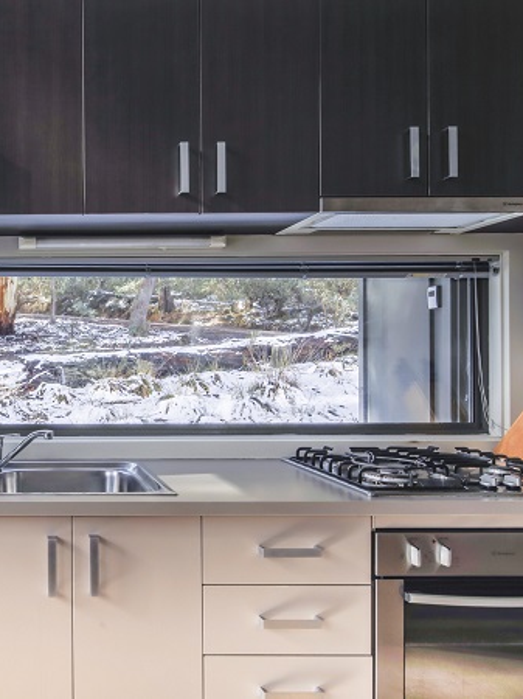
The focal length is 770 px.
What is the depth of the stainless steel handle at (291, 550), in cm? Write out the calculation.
Endpoints: (258, 551), (324, 551)
Real span ≈ 15.7 cm
Apparent span = 324 - 258 = 66 px
Depth = focal length × real span / apparent span = 770 × 15.7 / 66 = 183.2 cm
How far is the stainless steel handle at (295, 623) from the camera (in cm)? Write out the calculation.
Endpoints: (261, 623), (324, 622)
Real span ≈ 15.0 cm
Apparent span = √((324 - 261)² + (623 - 622)²) = 63 px
Depth = focal length × real span / apparent span = 770 × 15.0 / 63 = 183.3 cm
